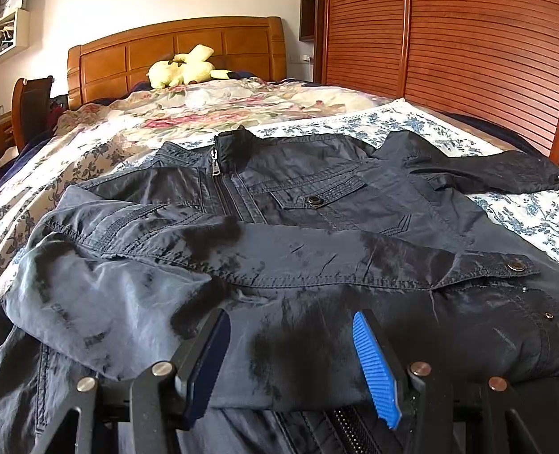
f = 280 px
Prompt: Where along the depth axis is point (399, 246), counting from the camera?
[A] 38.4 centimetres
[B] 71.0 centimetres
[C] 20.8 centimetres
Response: C

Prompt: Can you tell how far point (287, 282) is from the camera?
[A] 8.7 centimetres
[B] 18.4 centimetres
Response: B

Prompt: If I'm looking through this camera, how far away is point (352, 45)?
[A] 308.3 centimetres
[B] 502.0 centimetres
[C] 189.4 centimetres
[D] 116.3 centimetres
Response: D

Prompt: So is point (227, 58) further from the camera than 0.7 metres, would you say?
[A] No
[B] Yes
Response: B

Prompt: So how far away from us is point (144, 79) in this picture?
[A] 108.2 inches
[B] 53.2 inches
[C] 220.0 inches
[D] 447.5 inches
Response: B

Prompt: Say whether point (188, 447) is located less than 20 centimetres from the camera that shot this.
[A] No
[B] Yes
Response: B

